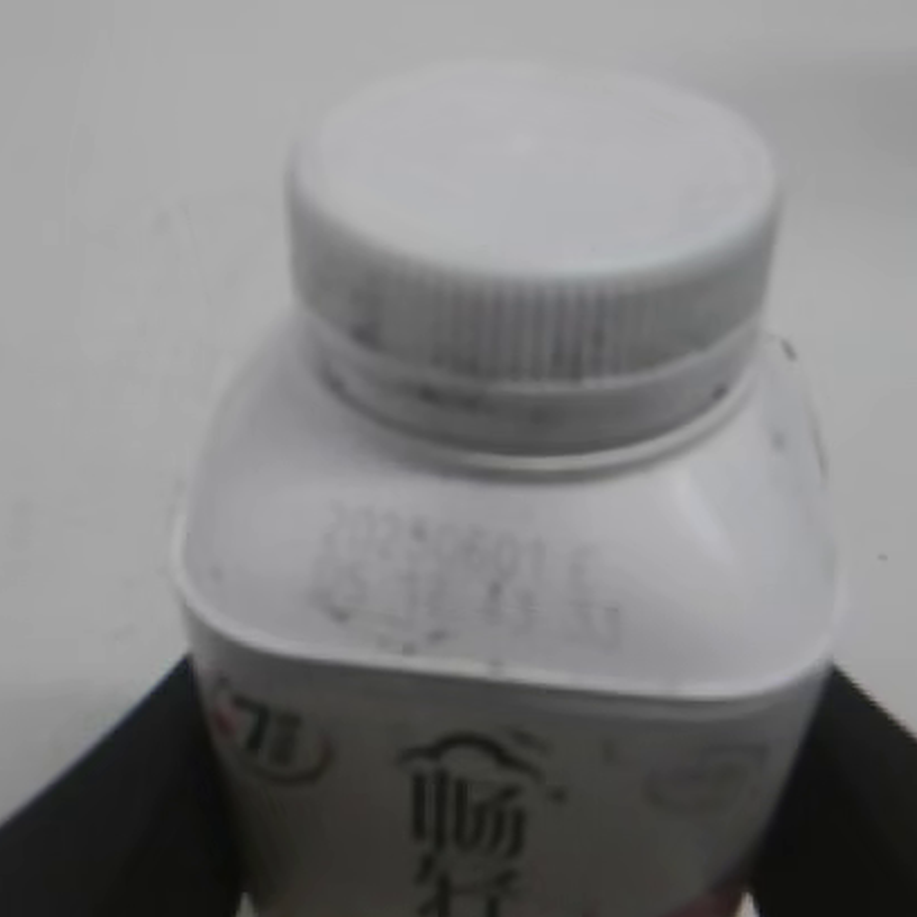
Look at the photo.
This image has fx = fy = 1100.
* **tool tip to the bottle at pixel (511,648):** 1.8 inches
